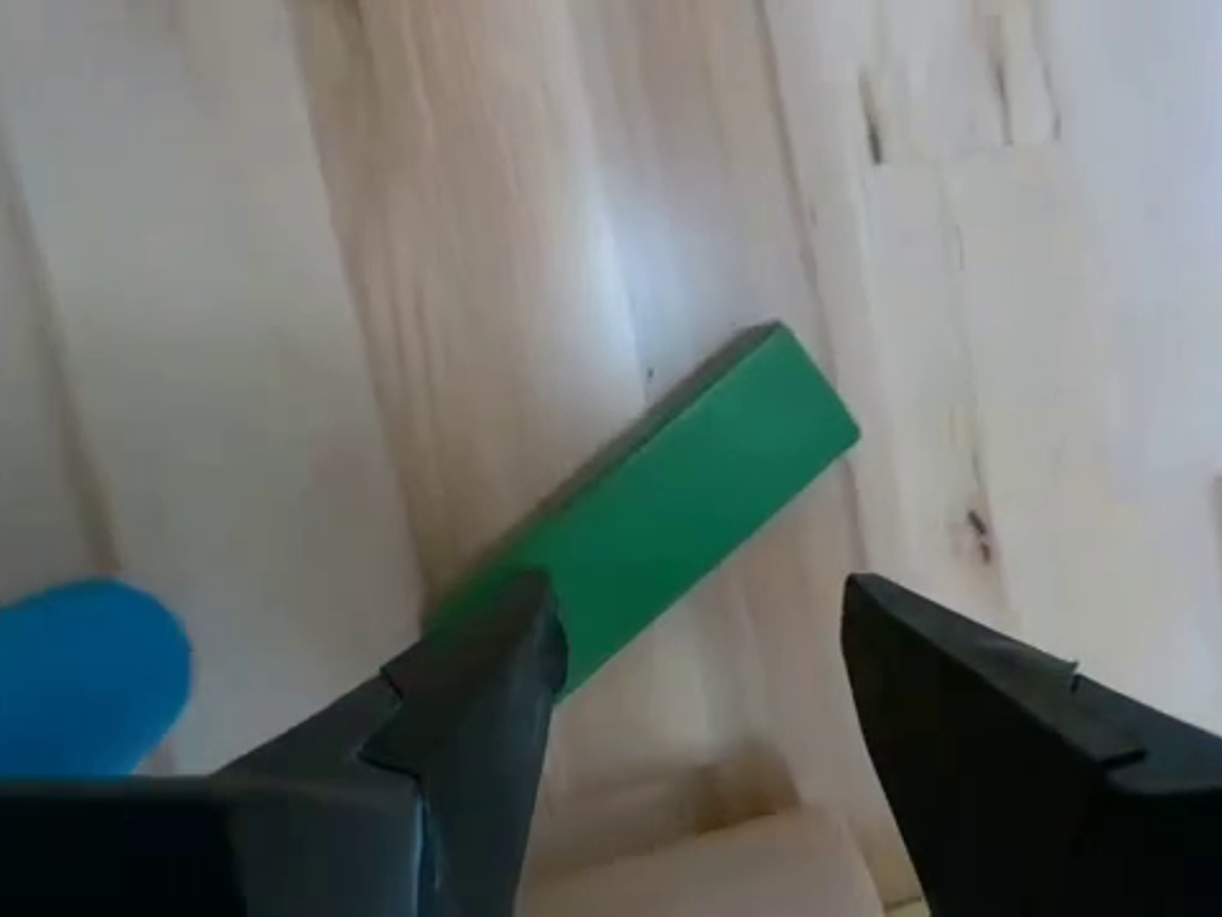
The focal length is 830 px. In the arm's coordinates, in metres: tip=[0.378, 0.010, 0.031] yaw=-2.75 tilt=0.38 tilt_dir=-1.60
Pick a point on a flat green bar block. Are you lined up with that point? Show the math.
Flat green bar block: at (653, 510)
Spot straight below the gripper: (677, 577)
Error right in the image ≈ -0.004 m
Error up in the image ≈ 0.011 m
Image right, in the arm's axes = (cos(yaw), sin(yaw)) = (cos(-2.75), sin(-2.75)) = (-0.924, -0.382)
Image up, in the arm's axes = (-sin(yaw), cos(yaw)) = (0.382, -0.924)
Move = error right × image right + error up × image up = -0.004 × (-0.924, -0.382) + 0.011 × (0.382, -0.924) = (0.008, -0.009) m
Goal = tip + move = (0.378, 0.010) + (0.008, -0.009) = (0.386, 0.001) m
Length of the move = √(0.008² + (-0.009)²) = 0.012 m
Lined up (within 0.02 m)? 0.012 < 0.02, so yes
